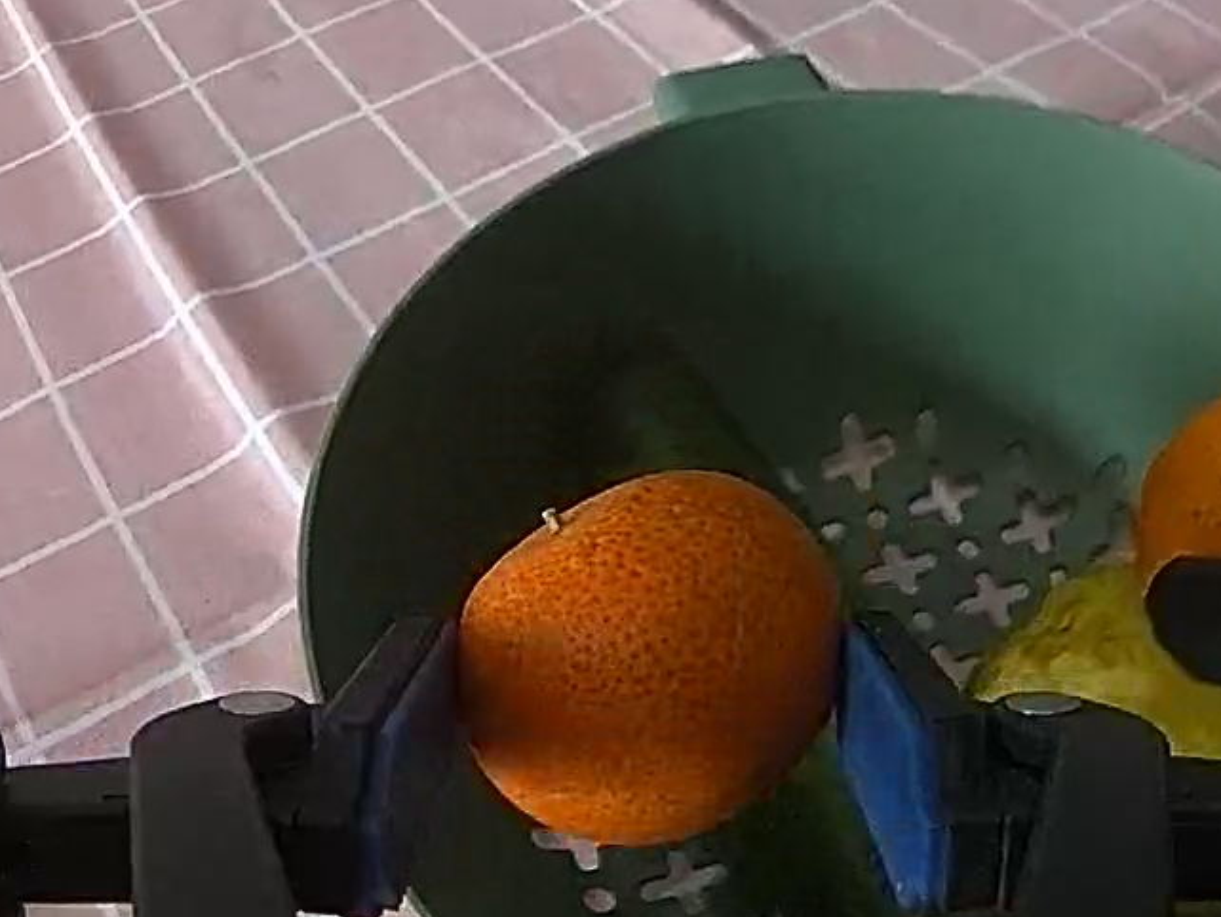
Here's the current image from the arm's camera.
<question>right or left: where does the orange at pixel (649, 657) have to go to get to the green colander at pixel (959, 200)?</question>
<answer>right</answer>
<question>From the orange at pixel (649, 657), which vertical direction in the image leads to the green colander at pixel (959, 200)? Say up or down.</question>
<answer>up</answer>
<question>Is the orange at pixel (649, 657) over 3 centimetres wide?</question>
<answer>Yes</answer>
<question>Suppose the orange at pixel (649, 657) doesn't move. Would the green colander at pixel (959, 200) have to travel farther from the camera or closer to the camera to reach it?</question>
<answer>closer</answer>
